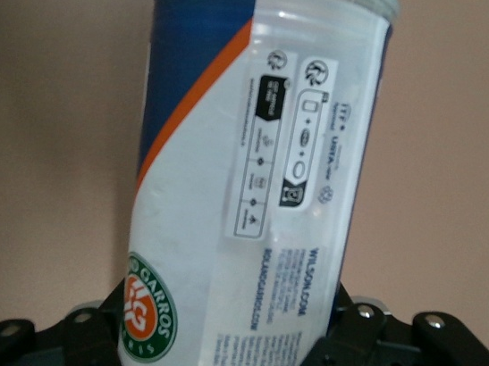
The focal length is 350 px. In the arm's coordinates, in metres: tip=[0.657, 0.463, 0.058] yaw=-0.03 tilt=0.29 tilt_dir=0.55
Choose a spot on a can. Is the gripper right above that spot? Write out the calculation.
Can: pixel (263, 162)
Spot straight below the gripper: (233, 278)
Offset right in the image: about -0.006 m, after correcting for the viewing angle (in raw pixels, the point is right of the landing spot)
Offset up in the image: about 0.054 m
Image right, in the arm's axes = (cos(yaw), sin(yaw)) = (cos(-0.03), sin(-0.03)) = (1.000, -0.030)
Image up, in the arm's axes = (-sin(yaw), cos(yaw)) = (0.030, 1.000)
Move = offset right * image right + offset up * image up = -0.006 * (1.000, -0.030) + 0.054 * (0.030, 1.000) = (-0.004, 0.054) m
New position = tip + move = (0.657, 0.463) + (-0.004, 0.054) = (0.653, 0.517) m
Distance to move = sqrt((-0.004)^2 + 0.054^2) = 0.054 m
Lined up (within 0.02 m)? 0.054 >= 0.02, so no
